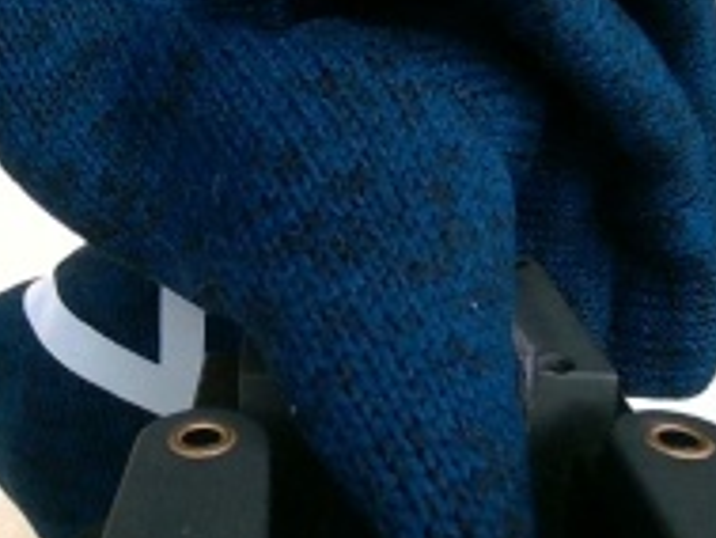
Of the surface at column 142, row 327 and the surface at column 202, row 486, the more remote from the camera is the surface at column 142, row 327.
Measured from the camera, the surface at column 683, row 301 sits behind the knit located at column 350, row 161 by 0.038 metres.
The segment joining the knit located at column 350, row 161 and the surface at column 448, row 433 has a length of 0.027 metres.
